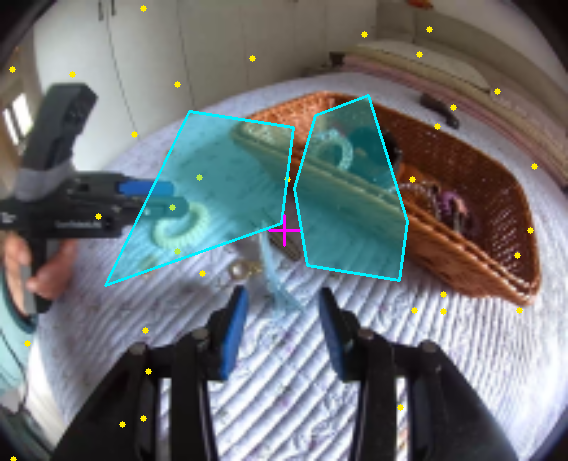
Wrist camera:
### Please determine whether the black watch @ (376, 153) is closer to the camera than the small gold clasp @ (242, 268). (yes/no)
no

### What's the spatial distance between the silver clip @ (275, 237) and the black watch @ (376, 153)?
They're about 12.9 cm apart.

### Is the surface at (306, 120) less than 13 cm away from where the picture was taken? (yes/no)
no

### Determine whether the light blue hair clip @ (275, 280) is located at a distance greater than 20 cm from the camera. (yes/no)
no

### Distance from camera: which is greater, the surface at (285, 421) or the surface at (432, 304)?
The surface at (432, 304) is the farther one.

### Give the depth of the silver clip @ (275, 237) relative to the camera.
Somewhere near 17.2 cm.

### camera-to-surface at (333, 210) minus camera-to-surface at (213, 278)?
By about 3.0 cm.

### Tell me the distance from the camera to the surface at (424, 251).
Around 12.6 cm.

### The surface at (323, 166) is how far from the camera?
Roughly 13.3 cm from the viewpoint.

